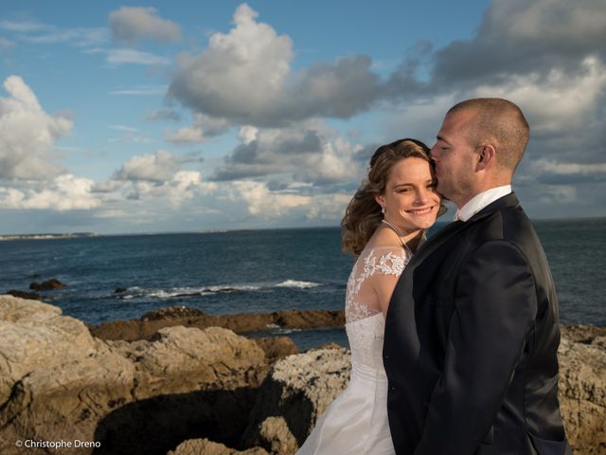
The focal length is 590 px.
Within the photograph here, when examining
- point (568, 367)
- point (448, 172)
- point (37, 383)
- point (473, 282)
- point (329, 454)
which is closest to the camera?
point (473, 282)

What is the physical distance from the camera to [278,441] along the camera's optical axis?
19.6 ft

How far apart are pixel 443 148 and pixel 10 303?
51.5 ft

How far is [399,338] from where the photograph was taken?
2459 millimetres

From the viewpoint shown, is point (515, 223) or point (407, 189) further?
point (407, 189)

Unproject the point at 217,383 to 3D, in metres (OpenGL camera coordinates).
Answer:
(-1.36, -2.48, -9.38)

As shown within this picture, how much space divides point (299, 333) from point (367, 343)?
22258mm

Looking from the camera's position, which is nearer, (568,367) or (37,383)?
(568,367)

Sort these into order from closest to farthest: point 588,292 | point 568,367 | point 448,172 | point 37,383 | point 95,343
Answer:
point 448,172 < point 568,367 < point 37,383 < point 95,343 < point 588,292

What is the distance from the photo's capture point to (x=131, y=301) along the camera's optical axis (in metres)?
39.6

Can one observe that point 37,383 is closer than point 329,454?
No

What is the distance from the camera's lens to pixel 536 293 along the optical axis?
85.1 inches

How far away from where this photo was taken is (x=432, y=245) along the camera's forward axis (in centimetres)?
245

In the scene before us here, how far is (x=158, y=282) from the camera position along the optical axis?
177ft

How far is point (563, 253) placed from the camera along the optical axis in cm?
6988

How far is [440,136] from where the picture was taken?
2537mm

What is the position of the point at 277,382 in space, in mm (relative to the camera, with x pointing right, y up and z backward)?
(-296, -1829, -6965)

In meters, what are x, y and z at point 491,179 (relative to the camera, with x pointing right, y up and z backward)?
(0.78, 0.20, -2.44)

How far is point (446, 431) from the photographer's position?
214 cm

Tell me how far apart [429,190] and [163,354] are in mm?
7411

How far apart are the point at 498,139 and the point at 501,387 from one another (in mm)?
966

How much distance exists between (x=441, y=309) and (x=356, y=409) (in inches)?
43.1

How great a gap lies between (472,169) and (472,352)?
0.77 m
